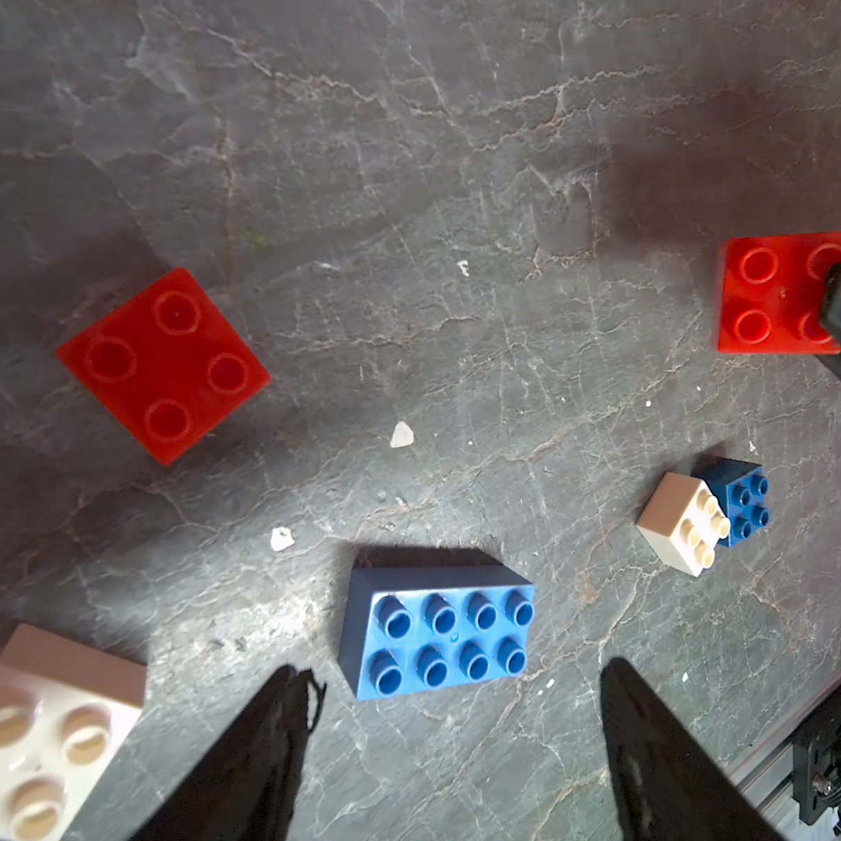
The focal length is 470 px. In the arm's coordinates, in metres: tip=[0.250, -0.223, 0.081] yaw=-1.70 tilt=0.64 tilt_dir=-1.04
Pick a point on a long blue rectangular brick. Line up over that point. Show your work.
Long blue rectangular brick: pixel (441, 633)
Going straight down, the gripper lands at: (348, 568)
Gap right in the image ~ 0.022 m
Gap up in the image ~ -0.017 m
Image right, in the arm's axes = (cos(yaw), sin(yaw)) = (cos(-1.70), sin(-1.70)) = (-0.129, -0.992)
Image up, in the arm's axes = (-sin(yaw), cos(yaw)) = (0.992, -0.129)
Move = gap right * image right + gap up * image up = 0.022 * (-0.129, -0.992) + (-0.017) * (0.992, -0.129) = (-0.020, -0.020) m
Target = tip + move = (0.250, -0.223) + (-0.020, -0.020) = (0.230, -0.243) m
Length of the move = sqrt((-0.020)**2 + (-0.020)**2) = 0.028 m
Already lined up (within 0.02 m)? 0.028 >= 0.02, so no
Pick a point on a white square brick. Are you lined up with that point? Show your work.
White square brick: pixel (19, 734)
Going straight down, the gripper lands at: (348, 568)
Gap right in the image ~ -0.078 m
Gap up in the image ~ -0.011 m
Image right, in the arm's axes = (cos(yaw), sin(yaw)) = (cos(-1.70), sin(-1.70)) = (-0.129, -0.992)
Image up, in the arm's axes = (-sin(yaw), cos(yaw)) = (0.992, -0.129)
Move = gap right * image right + gap up * image up = -0.078 * (-0.129, -0.992) + (-0.011) * (0.992, -0.129) = (-0.001, 0.079) m
Target = tip + move = (0.250, -0.223) + (-0.001, 0.079) = (0.249, -0.144) m
Length of the move = sqrt((-0.001)**2 + 0.079**2) = 0.079 m
Lined up (within 0.02 m)? 0.079 >= 0.02, so no
